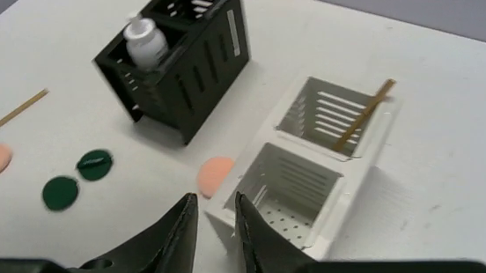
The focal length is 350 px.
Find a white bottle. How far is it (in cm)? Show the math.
Pixel: (144, 39)
Opposite edges: (130, 21), (158, 62)
Apparent span = sqrt((158 - 130)^2 + (62 - 21)^2) = 50 px
Real span: about 5.6 cm
Distance = focal length * real span / apparent span = 350 * 5.6 / 50 = 39.2 cm
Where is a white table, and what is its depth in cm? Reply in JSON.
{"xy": [442, 166], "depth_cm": 41.7}
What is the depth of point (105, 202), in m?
0.475
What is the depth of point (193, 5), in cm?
51.7
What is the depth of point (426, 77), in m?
0.488
